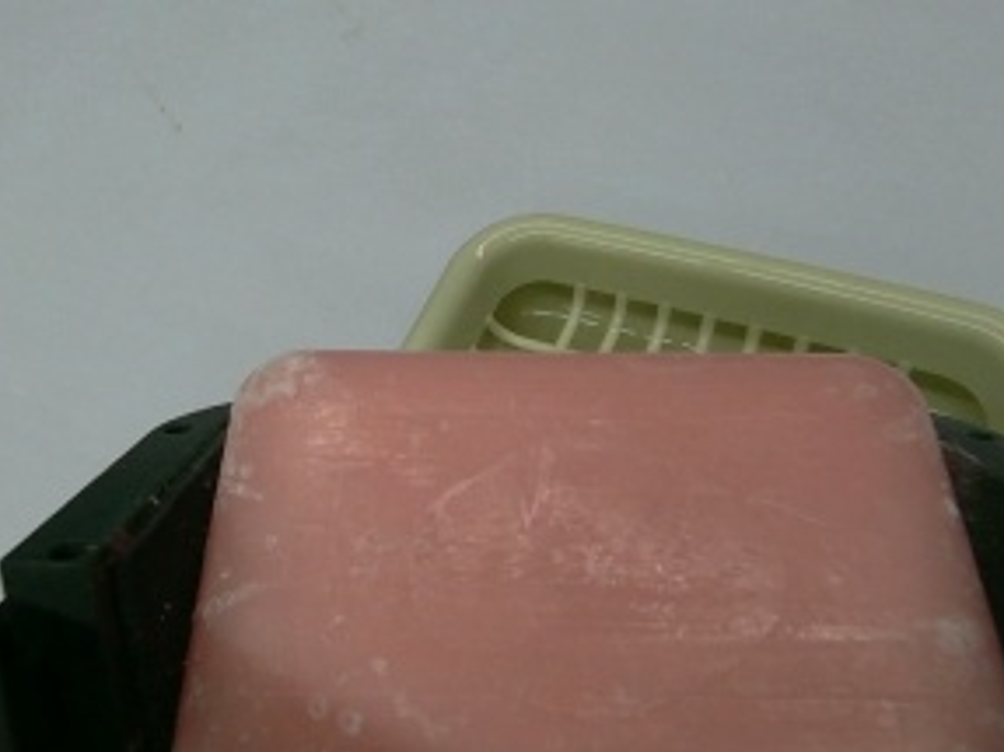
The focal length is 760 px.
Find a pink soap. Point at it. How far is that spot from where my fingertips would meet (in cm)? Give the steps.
Where the fingertips would meet: at (562, 463), depth ≈ 11.2 cm
Pink soap: at (592, 610), depth ≈ 6.4 cm
Forward = object depth - fingertip depth = 6.4 - 11.2 = -4.8 cm
Right of the fingertips ≈ -0.1 cm
Down from the fingertips ≈ 0.9 cm
Distance = √(forward² + right² + down²) = √((-4.8)² + (-0.1)² + 0.9²) = 4.9 cm
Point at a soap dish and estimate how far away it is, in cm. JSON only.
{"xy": [557, 285], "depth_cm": 17.8}
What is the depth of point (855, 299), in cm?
15.0
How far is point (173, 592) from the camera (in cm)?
7.3
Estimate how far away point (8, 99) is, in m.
0.286
